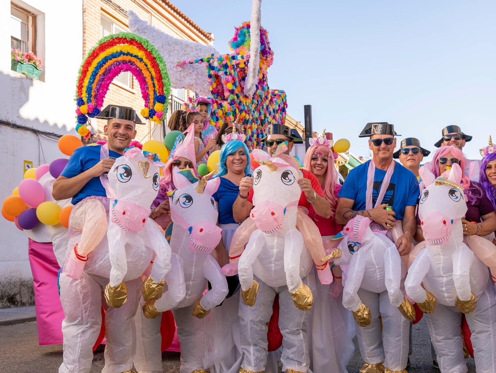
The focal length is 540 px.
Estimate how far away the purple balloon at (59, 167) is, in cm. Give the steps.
Opposite edges: (65, 158), (54, 178)
True size ≈ 20.6 cm
Size in pixels = √((65 - 54)² + (178 - 158)²) = 23 px
Depth = focal length × true size / size in pixels = 540 × 20.6 / 23 = 483.7 cm
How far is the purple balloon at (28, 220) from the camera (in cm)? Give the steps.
Opposite edges: (17, 222), (37, 216)
True size ≈ 19.7 cm
Size in pixels = √((37 - 17)² + (222 - 216)²) = 21 px
Depth = focal length × true size / size in pixels = 540 × 19.7 / 21 = 506.6 cm
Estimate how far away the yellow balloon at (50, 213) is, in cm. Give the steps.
Opposite edges: (36, 210), (61, 210)
True size ≈ 23.2 cm
Size in pixels = 61 - 36 = 25 px
Depth = focal length × true size / size in pixels = 540 × 23.2 / 25 = 501.1 cm
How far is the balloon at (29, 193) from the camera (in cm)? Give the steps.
Opposite edges: (32, 178), (32, 207)
True size ≈ 26.8 cm
Size in pixels = 207 - 178 = 29 px
Depth = focal length × true size / size in pixels = 540 × 26.8 / 29 = 499.0 cm
